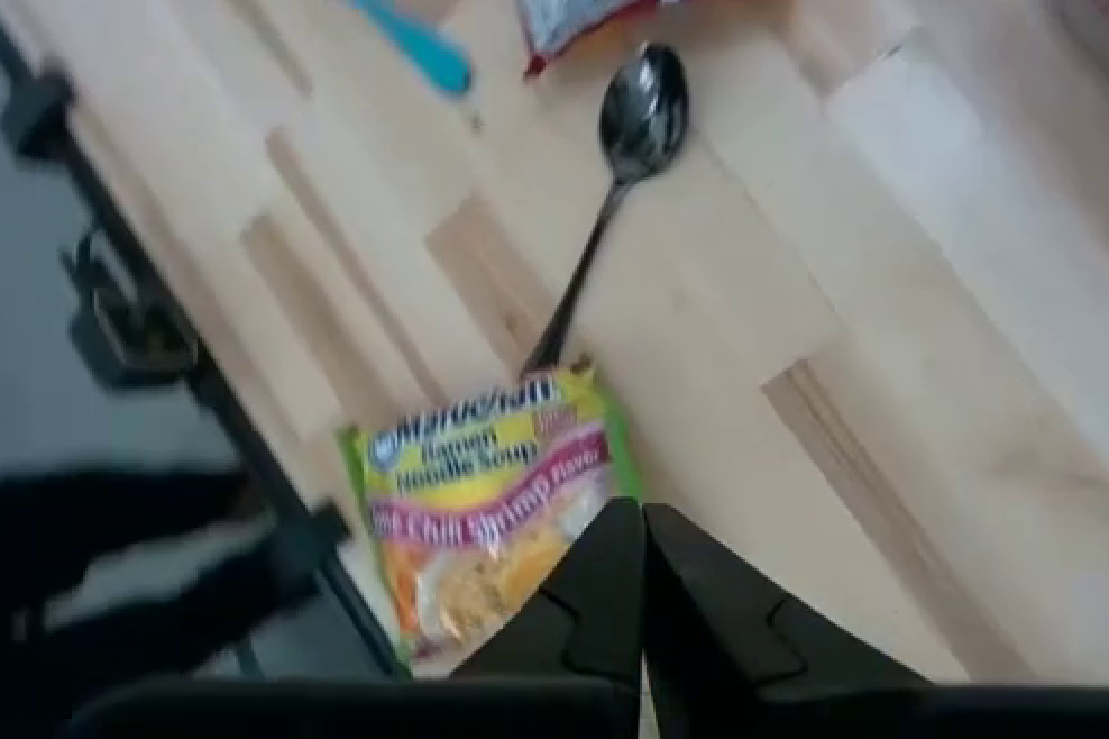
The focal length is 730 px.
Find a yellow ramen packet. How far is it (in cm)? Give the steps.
Position in the image: (488, 479)
Opposite edges: (380, 548), (631, 471)
Size in pixels = √((631 - 380)² + (548 - 471)²) = 263 px
Actual size ≈ 11.8 cm
Distance from the camera = focal length × actual size / size in pixels = 730 × 11.8 / 263 = 32.8 cm
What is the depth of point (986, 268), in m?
0.281
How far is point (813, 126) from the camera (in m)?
0.297
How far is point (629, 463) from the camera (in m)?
0.314
